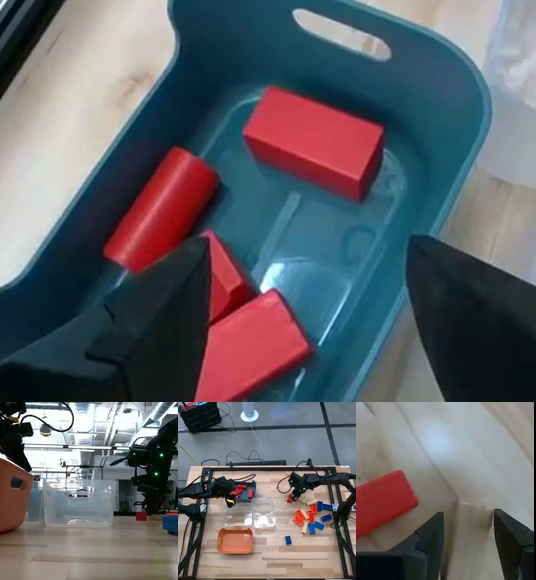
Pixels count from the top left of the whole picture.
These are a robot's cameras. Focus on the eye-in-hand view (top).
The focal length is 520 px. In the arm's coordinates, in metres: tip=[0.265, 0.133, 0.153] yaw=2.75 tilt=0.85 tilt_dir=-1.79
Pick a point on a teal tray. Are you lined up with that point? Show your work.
Teal tray: at (445, 56)
Where the gripper would land if lowered vertically: (346, 353)
Offset right in the image ≈ 0.049 m
Offset up in the image ≈ 0.095 m
Image right, in the arm's axes = (cos(yaw), sin(yaw)) = (cos(2.75), sin(2.75)) = (-0.924, 0.382)
Image up, in the arm's axes = (-sin(yaw), cos(yaw)) = (-0.382, -0.924)
Move = offset right · image right + offset up · image up = 0.049 · (-0.924, 0.382) + 0.095 · (-0.382, -0.924) = (-0.082, -0.069) m
Target = tip + move = (0.265, 0.133) + (-0.082, -0.069) = (0.183, 0.064) m
Distance to move = √((-0.082)² + (-0.069)²) = 0.107 m
Lined up (within 0.02 m)? 0.107 ≥ 0.02, so no
